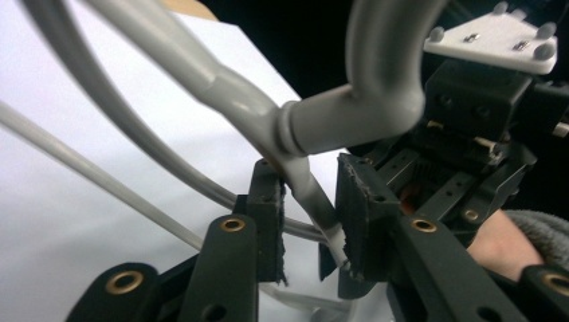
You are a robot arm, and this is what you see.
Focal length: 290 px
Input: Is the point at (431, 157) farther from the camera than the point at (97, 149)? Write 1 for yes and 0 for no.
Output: 0
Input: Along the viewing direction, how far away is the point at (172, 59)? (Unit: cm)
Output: 7 centimeters.
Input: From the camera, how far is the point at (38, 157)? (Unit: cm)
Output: 19 centimeters.
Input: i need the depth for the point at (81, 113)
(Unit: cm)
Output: 23 centimeters.
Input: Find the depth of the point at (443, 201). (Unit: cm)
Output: 14 centimeters.
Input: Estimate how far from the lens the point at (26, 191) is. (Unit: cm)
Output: 18 centimeters.
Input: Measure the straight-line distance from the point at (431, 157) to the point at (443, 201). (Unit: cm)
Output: 4 centimeters.
